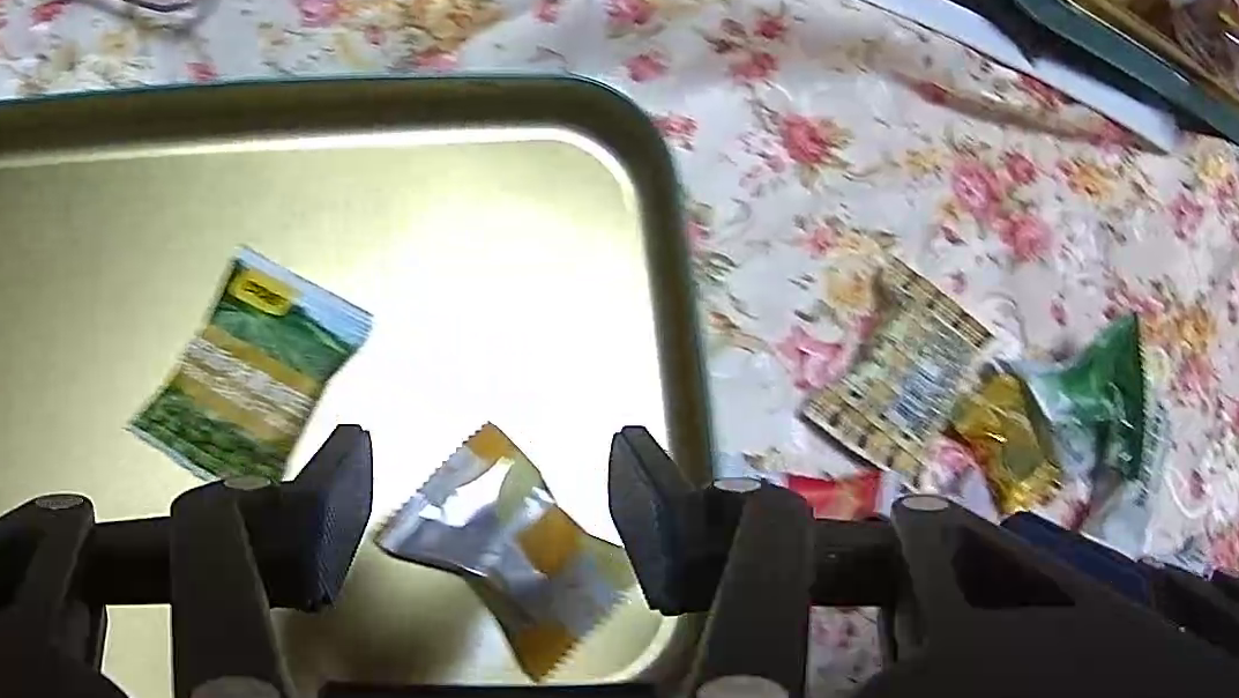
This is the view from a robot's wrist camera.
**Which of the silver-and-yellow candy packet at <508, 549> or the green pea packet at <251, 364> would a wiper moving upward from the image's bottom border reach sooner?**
The silver-and-yellow candy packet.

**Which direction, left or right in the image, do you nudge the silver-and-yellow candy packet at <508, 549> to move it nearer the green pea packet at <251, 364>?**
Left.

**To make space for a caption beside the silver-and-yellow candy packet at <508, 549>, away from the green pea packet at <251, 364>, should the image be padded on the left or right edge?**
Right.

